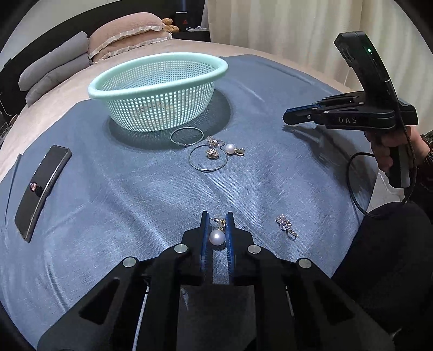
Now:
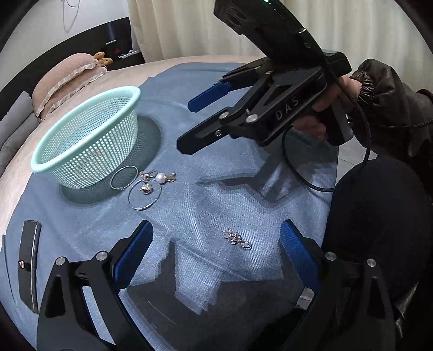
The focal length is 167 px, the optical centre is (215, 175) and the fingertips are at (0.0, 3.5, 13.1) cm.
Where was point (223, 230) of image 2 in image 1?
[278, 214]
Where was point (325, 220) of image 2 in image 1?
[353, 237]
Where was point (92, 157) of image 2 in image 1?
[158, 105]
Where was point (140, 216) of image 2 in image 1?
[200, 177]
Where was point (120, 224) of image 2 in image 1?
[176, 178]
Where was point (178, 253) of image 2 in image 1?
[233, 222]
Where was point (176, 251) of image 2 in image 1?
[232, 221]
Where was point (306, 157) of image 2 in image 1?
[354, 178]
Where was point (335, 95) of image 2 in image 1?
[404, 142]
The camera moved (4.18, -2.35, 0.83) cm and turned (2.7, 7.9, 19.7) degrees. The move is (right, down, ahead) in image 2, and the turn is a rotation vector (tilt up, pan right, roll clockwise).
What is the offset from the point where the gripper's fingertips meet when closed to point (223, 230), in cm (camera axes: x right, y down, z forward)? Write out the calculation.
In image 1: (278, 214)
Lens distortion: too large to triangulate
Estimated depth ≈ 14.2 cm
Right of the camera ≈ 0.7 cm
Down from the camera ≈ 4.9 cm
Offset = (right, down, depth) - fingertips = (0.7, 4.9, 14.2) - (0.0, 3.5, 13.1) = (0.7, 1.4, 1.1) cm
Between the fingers? maybe
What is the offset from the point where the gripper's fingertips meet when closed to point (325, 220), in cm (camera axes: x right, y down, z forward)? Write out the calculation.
In image 1: (353, 237)
Lens distortion: too large to triangulate
Estimated depth ≈ 15.0 cm
Right of the camera ≈ 12.2 cm
Down from the camera ≈ 4.9 cm
Offset = (right, down, depth) - fingertips = (12.2, 4.9, 15.0) - (0.0, 3.5, 13.1) = (12.2, 1.4, 1.9) cm
Between the fingers? no
